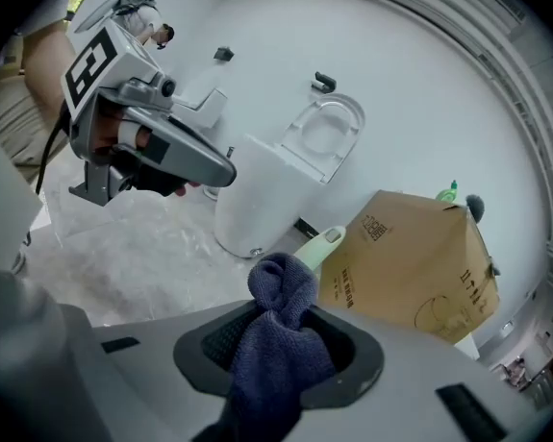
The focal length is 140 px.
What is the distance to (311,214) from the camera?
44.56 inches

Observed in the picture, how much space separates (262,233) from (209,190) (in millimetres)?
516

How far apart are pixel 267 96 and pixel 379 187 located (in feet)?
3.725

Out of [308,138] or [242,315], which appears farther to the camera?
[308,138]

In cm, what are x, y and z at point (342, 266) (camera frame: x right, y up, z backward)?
(32.6, -22.3, -65.5)

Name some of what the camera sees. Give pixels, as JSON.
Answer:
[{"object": "brush handle", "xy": [320, 244]}]

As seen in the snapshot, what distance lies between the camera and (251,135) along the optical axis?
113.3 centimetres

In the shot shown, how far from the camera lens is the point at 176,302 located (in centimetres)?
32.4

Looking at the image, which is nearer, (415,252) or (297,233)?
(415,252)

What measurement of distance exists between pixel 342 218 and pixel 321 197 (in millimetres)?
232

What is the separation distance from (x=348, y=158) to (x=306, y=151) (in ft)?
1.340

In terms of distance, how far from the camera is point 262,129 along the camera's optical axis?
3.587 feet

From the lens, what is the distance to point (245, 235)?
1.727 ft

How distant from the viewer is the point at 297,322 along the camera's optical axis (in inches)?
2.93

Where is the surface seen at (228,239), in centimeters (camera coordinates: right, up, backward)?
(-18.9, -7.3, -55.5)

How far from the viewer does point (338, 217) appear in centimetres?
107.0

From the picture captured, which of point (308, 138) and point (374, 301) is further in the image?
point (308, 138)

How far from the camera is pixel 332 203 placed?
1057 millimetres
